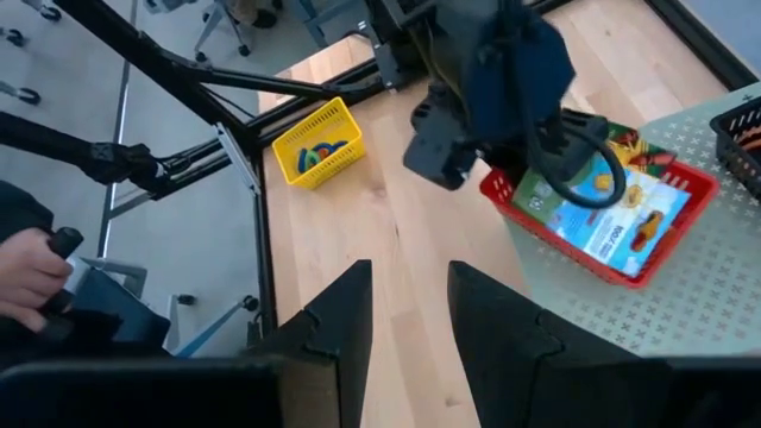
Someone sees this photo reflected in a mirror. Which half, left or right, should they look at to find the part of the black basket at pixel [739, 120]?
left
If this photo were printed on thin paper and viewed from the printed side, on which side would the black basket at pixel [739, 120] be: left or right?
right
